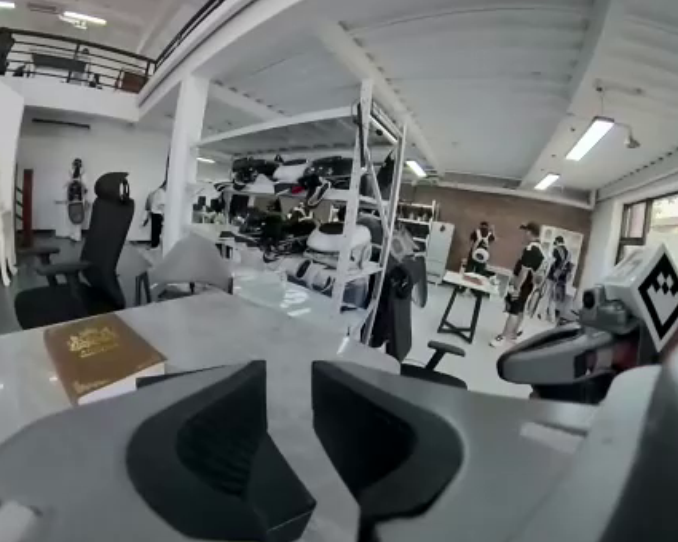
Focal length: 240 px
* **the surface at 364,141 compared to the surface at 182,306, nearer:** surface at 182,306
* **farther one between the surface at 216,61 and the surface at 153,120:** surface at 153,120
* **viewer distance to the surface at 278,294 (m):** 1.99
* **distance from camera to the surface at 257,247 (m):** 1.50
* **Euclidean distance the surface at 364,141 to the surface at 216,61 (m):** 1.88
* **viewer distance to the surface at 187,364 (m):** 0.40
